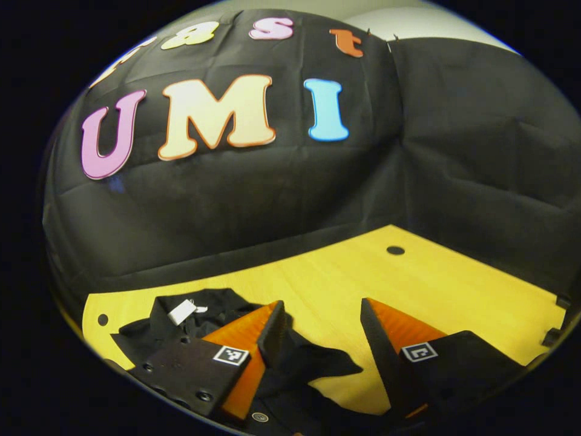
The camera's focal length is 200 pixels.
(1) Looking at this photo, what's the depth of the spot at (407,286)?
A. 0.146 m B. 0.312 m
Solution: B. 0.312 m
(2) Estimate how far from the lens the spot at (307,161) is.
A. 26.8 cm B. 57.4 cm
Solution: B. 57.4 cm
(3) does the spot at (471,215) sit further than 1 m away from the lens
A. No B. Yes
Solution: A. No
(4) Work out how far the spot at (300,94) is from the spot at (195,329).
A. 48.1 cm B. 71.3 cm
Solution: B. 71.3 cm
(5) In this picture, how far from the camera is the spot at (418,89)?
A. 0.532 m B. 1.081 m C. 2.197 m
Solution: A. 0.532 m
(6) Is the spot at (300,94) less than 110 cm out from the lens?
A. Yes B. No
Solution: A. Yes
